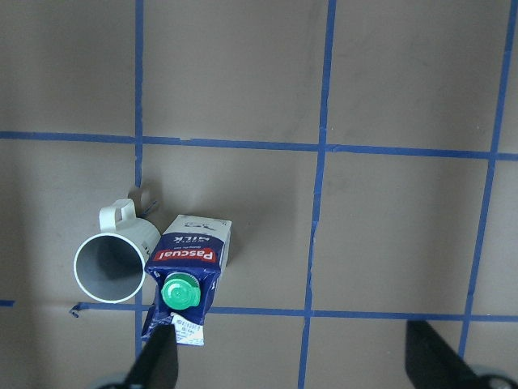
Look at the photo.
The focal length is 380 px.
The approach depth from the fingertips to the cup near 110,259 is about 339 millimetres.
To reach the cup near 110,259, the hand has to go left.
